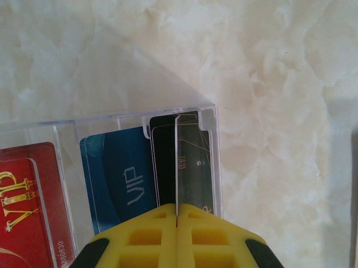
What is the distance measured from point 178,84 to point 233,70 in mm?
39

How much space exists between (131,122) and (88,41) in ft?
0.241

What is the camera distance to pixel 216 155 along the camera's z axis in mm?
159

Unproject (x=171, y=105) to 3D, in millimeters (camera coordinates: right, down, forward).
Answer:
(-3, -22, 162)

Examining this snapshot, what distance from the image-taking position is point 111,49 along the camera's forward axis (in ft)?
0.554

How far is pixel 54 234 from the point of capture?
0.115 metres

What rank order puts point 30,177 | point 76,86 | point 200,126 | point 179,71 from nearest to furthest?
point 30,177 → point 200,126 → point 179,71 → point 76,86

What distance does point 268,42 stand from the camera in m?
0.136

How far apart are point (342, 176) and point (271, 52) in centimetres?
9.0

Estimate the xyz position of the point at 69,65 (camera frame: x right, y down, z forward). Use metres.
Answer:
(-0.089, -0.059, 0.183)

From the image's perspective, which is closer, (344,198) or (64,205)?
(64,205)

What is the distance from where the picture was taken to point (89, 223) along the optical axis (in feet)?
0.373

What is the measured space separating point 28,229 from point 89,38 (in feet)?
0.459

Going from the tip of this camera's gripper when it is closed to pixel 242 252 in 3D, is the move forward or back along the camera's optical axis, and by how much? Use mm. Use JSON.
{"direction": "back", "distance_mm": 36}

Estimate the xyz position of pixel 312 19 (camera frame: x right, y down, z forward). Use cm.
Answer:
(8.0, -6.8, 12.7)

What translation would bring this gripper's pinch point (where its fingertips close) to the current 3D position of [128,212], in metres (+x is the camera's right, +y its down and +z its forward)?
(-0.026, 0.008, 0.026)

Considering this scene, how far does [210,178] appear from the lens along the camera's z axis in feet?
0.482

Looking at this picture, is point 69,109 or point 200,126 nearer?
point 200,126

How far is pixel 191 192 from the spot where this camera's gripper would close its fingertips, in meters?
0.038

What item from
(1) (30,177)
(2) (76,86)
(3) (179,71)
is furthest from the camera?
(2) (76,86)

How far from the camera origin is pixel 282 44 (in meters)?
0.134

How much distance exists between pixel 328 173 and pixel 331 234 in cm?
4.2

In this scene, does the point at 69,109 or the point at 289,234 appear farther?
the point at 69,109

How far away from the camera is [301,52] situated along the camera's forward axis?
0.431 ft

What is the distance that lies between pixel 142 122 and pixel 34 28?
0.149 m

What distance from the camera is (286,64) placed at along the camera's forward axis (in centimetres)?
13.5

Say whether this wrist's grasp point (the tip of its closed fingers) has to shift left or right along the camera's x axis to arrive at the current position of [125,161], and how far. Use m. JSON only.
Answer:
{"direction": "left", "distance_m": 0.027}
